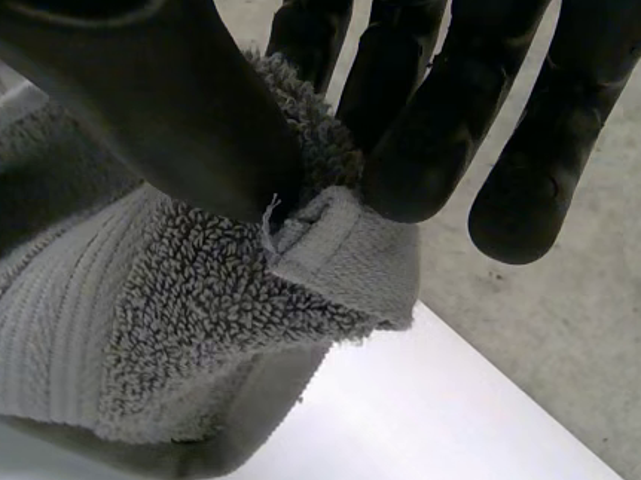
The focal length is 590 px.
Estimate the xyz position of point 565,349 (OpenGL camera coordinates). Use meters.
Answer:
(0.253, -0.114, -0.594)

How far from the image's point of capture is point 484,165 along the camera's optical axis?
0.630 meters

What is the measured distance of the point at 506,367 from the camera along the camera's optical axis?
0.621 meters

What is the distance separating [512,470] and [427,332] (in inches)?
6.83

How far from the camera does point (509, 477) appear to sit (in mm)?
425

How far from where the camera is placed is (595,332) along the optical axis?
58.0 centimetres

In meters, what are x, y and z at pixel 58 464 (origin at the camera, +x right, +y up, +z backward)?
(-0.099, -0.085, -0.219)

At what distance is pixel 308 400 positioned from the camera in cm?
35.4

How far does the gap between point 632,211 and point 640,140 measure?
0.069 m

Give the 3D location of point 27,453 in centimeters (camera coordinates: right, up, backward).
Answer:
(-10.9, -8.0, -21.5)

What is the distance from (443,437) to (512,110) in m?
0.358

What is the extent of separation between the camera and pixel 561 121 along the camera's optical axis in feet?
0.368

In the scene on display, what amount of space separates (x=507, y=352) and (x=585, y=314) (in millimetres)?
89

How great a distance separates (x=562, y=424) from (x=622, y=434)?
0.184 ft

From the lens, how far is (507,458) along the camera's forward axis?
45.3 cm

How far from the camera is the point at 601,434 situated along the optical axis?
0.579 metres

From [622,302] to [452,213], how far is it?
0.193m

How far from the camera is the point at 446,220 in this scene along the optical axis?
0.650 meters
